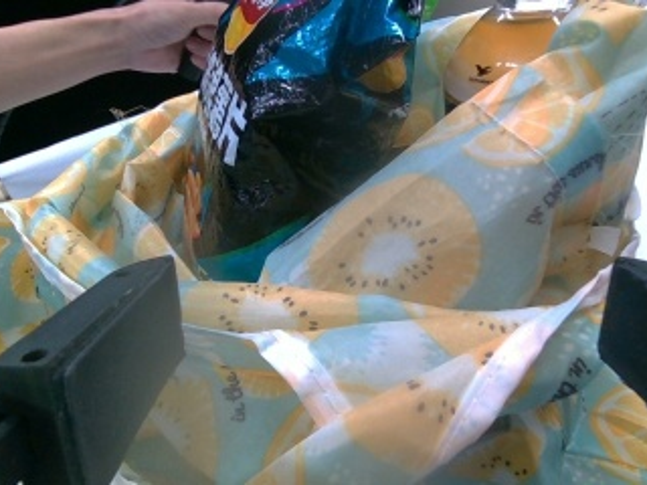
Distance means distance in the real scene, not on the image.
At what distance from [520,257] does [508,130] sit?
3.4cm

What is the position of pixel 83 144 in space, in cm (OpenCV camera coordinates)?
(-28.1, -11.6, 53.2)

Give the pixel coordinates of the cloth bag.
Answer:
(407,304)

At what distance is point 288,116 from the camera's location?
0.149 m

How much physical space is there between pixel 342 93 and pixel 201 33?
346mm

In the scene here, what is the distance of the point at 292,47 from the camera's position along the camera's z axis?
0.148 meters

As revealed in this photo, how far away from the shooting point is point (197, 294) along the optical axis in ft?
0.367

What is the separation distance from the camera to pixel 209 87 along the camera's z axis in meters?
0.189

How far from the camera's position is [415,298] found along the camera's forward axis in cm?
11.4

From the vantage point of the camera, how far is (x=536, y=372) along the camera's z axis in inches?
3.75

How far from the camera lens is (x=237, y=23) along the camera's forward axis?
0.558 ft

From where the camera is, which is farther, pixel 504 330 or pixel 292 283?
pixel 292 283

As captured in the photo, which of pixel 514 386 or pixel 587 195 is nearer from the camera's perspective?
pixel 514 386

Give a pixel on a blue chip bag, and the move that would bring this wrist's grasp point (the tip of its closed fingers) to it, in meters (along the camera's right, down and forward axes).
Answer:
[296, 112], offset (-0.024, -0.050, 0.036)

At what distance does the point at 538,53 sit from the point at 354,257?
0.086 m

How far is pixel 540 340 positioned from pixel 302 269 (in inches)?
2.55

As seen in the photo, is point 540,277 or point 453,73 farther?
point 453,73

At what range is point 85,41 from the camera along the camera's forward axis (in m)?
0.401

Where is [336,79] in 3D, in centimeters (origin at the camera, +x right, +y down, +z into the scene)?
(0.4, -5.3, 14.4)

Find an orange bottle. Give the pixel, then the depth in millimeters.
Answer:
(512,45), 138 millimeters
